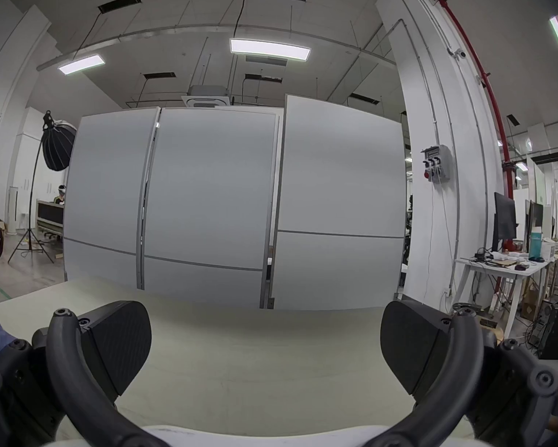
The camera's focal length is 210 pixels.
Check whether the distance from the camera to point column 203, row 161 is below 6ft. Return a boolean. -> true
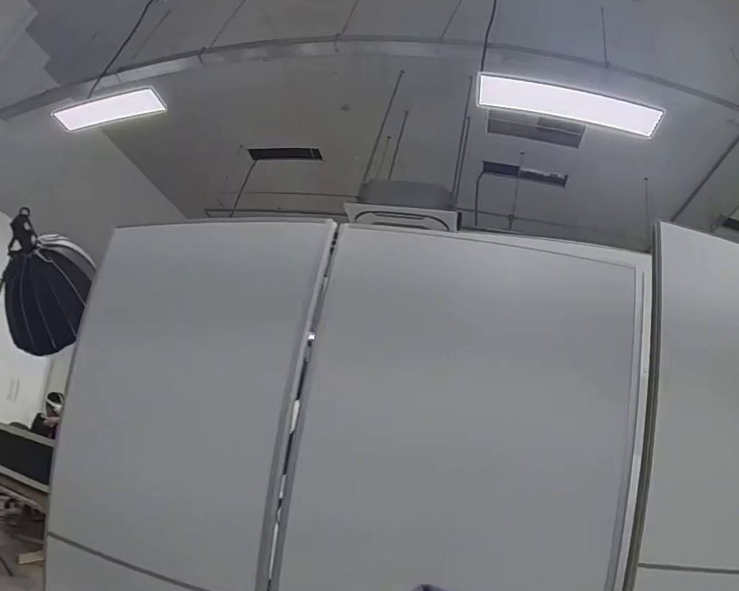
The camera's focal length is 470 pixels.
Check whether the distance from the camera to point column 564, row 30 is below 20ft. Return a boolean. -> true
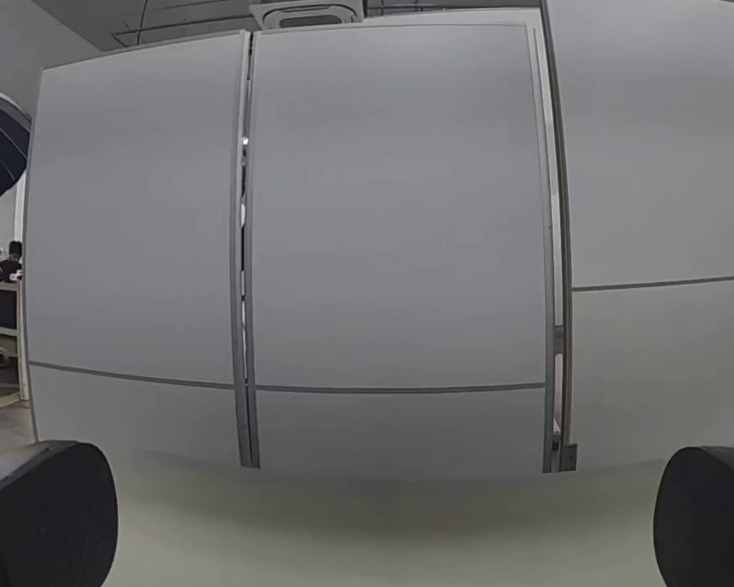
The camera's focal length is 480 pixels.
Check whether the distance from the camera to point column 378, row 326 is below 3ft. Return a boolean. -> false
